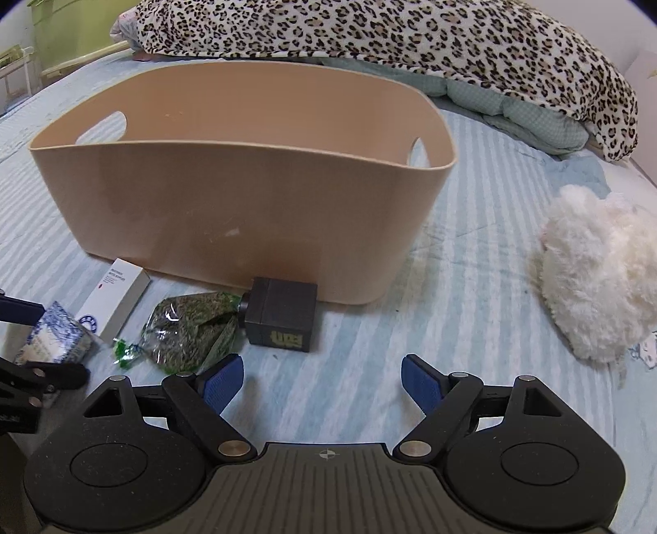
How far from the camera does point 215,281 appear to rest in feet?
0.638

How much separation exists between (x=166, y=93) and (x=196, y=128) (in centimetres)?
5.8

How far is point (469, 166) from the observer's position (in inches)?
15.32

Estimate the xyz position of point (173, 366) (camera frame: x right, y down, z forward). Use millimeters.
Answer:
(-87, 44, 154)

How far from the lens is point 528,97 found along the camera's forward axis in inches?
17.78

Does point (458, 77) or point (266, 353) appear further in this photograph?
point (458, 77)

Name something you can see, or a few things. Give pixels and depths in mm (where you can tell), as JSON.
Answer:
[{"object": "dark cube", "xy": [283, 314], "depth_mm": 170}, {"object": "leopard-print blanket", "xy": [411, 45], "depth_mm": 473}, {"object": "leaf bag", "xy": [193, 329], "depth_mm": 159}, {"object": "white fluffy plush", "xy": [600, 271]}]

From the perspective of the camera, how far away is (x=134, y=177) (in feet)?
0.415

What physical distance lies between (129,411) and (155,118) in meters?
0.330

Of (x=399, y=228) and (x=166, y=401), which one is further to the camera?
(x=399, y=228)

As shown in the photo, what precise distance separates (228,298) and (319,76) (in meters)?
0.226

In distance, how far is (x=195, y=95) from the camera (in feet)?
0.858

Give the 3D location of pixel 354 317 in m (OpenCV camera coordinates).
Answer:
(0.018, 0.020, 0.210)

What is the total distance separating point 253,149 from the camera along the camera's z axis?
112mm

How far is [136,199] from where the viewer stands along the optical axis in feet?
0.458

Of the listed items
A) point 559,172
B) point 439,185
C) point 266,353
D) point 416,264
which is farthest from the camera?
point 559,172

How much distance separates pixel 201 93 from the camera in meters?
0.260

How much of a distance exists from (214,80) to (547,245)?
1.171ft
